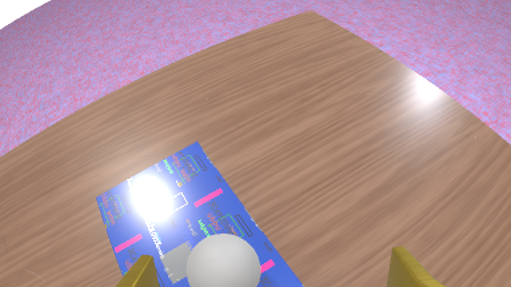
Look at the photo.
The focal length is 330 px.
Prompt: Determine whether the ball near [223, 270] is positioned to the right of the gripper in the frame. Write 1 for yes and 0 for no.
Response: 0

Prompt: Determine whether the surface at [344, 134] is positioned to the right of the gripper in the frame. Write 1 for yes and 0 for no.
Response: 1

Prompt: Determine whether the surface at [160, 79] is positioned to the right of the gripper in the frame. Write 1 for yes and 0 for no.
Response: 0

